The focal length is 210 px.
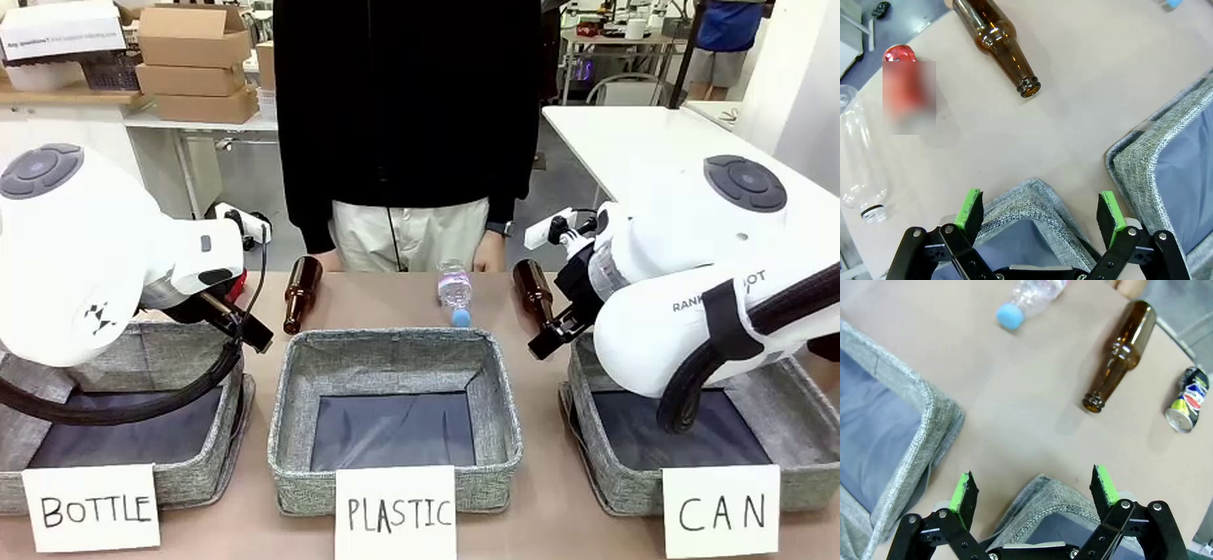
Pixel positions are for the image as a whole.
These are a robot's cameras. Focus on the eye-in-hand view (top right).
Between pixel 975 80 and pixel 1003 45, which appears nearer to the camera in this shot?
pixel 1003 45

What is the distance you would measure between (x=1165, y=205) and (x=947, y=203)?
279 mm

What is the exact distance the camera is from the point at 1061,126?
249mm

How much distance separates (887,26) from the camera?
1053 millimetres

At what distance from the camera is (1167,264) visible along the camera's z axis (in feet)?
0.21

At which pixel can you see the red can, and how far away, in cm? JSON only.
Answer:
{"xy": [901, 55], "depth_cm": 25.4}

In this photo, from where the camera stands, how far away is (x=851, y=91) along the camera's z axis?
1.047ft

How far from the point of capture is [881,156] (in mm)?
287

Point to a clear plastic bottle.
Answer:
(860, 157)

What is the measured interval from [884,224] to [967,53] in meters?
0.30

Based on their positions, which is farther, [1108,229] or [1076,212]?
[1076,212]

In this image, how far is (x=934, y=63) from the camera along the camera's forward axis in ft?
0.94

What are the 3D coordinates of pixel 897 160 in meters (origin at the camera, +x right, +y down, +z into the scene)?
(-0.197, 0.026, 0.280)

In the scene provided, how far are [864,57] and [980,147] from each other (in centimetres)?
146.5

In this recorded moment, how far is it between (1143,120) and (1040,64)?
15.0 centimetres

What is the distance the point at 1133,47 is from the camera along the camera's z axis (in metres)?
0.24

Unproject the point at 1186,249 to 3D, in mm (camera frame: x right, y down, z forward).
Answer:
(214, 143, 197)

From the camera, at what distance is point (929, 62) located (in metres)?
0.29

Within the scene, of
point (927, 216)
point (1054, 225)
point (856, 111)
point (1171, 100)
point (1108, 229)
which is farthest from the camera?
point (856, 111)
